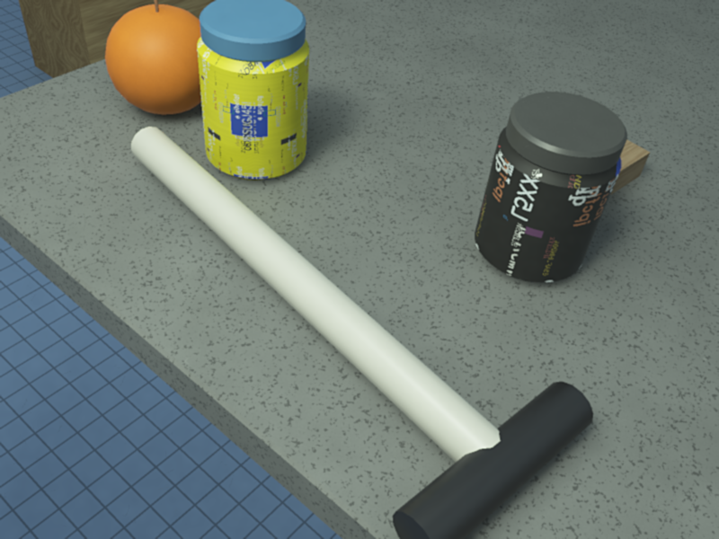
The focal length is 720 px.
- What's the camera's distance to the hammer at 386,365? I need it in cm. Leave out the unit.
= 35.6
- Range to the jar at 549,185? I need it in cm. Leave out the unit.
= 38.5
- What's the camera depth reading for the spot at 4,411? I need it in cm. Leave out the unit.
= 119.8
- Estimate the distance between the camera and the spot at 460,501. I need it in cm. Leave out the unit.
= 30.3
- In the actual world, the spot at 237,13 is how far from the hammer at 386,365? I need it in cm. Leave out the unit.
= 23.8
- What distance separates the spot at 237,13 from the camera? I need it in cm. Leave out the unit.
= 44.1
